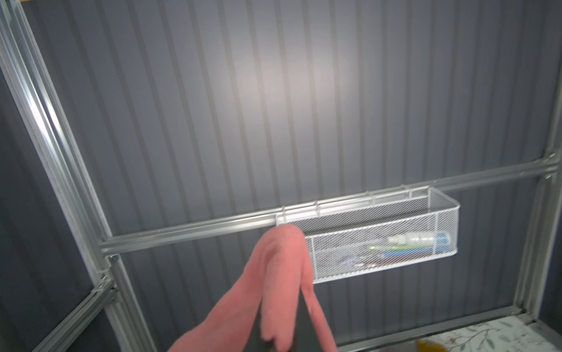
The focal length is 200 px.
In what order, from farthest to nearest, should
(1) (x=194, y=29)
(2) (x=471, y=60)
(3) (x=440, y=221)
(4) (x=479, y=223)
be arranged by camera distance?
(4) (x=479, y=223)
(2) (x=471, y=60)
(3) (x=440, y=221)
(1) (x=194, y=29)

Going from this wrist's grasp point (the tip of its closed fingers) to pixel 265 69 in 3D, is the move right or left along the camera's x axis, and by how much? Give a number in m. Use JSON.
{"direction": "left", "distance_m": 0.033}

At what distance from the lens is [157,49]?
39.3 cm

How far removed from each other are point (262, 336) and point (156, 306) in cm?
64.5

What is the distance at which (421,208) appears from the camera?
50.9 centimetres

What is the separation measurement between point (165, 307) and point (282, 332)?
64.3 centimetres

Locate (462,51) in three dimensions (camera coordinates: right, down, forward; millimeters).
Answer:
(414, -265, 449)

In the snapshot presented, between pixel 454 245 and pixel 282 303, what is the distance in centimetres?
54.0

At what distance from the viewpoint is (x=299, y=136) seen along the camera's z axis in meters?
0.46

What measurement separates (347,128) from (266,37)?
0.839 feet

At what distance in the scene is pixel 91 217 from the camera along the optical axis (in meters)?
0.45

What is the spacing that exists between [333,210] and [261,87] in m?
0.32

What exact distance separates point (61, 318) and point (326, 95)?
2.286 feet

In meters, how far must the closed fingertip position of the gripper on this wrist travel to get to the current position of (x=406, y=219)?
0.40

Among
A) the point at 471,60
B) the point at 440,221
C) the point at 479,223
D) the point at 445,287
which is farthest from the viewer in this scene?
the point at 445,287

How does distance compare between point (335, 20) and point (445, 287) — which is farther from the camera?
point (445, 287)

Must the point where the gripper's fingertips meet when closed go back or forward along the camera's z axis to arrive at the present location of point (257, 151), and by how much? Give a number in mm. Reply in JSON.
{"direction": "forward", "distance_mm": 368}

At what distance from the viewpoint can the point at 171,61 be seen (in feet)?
1.31

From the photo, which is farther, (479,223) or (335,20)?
(479,223)

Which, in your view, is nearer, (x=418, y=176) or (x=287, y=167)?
(x=287, y=167)

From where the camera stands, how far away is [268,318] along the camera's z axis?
67 millimetres

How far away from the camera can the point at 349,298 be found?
0.60 metres

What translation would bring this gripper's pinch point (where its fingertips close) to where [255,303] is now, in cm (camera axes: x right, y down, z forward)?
(-1.1, 0.7, 0.2)

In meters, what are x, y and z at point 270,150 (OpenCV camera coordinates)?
(-0.024, -0.054, 0.464)

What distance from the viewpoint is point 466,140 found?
0.51 m

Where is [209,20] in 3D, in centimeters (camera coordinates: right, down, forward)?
(-14.2, -28.6, 38.9)

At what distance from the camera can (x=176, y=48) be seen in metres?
0.40
